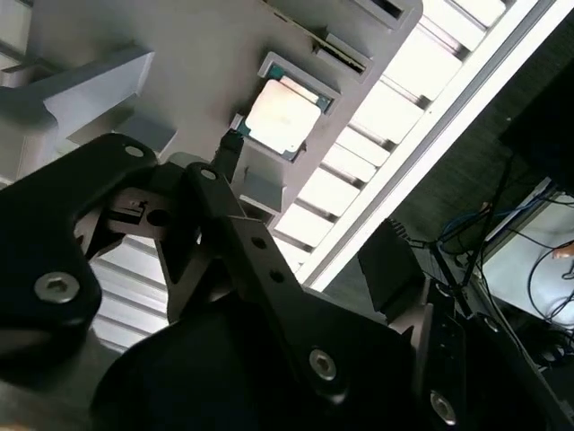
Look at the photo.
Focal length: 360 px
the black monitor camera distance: 101.8cm.
